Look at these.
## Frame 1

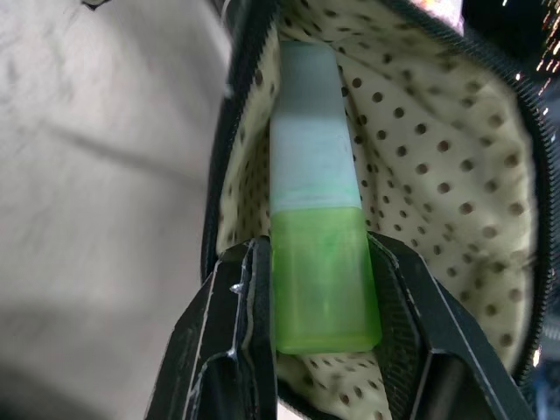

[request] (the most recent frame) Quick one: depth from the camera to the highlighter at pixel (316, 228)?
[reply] 8.9 cm.
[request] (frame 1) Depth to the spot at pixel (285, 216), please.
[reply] 9.2 cm.
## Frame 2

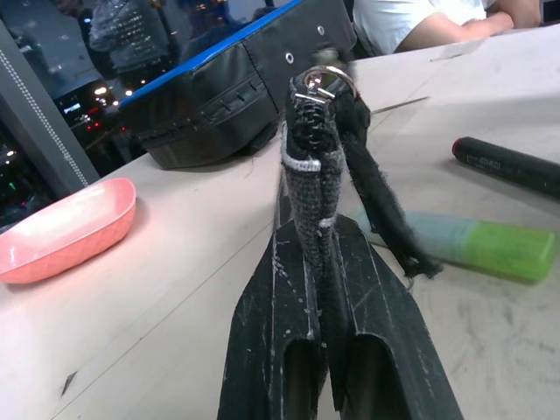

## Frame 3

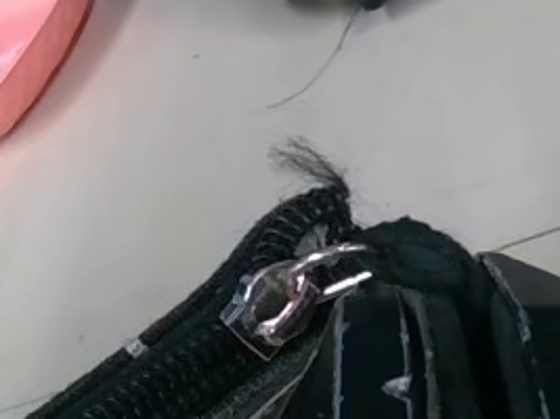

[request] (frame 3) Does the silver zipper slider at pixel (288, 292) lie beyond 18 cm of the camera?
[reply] Nope.
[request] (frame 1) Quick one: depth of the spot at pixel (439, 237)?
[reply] 10.8 cm.
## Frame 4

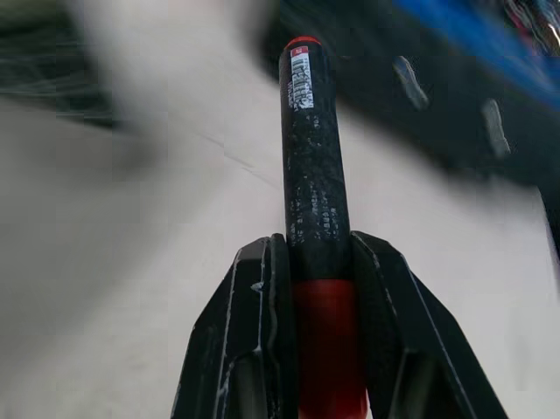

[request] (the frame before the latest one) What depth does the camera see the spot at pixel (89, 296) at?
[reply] 28.2 cm.
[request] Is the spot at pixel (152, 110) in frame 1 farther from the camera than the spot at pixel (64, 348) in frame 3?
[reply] Nope.
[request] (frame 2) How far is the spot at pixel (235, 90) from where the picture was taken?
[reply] 38.1 cm.
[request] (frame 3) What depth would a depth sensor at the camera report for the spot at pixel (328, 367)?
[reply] 7.1 cm.
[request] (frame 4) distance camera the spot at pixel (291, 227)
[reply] 9.3 cm.
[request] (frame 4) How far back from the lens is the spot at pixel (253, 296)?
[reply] 6.5 cm.
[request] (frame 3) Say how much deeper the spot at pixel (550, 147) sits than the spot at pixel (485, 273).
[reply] 13.9 cm.
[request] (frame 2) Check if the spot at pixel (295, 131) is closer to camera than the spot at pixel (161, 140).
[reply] Yep.
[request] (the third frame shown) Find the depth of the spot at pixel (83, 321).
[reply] 27.6 cm.
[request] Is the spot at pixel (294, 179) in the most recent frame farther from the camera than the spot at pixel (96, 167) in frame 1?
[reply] Nope.
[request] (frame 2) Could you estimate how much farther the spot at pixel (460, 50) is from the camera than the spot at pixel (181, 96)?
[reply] 21.5 cm.
